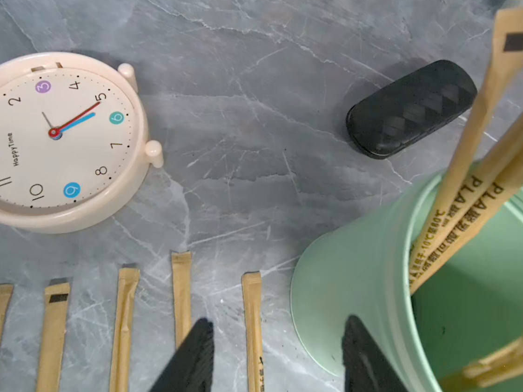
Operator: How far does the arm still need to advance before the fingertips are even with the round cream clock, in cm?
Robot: 14.1
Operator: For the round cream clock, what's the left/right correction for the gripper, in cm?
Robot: 16.7 left
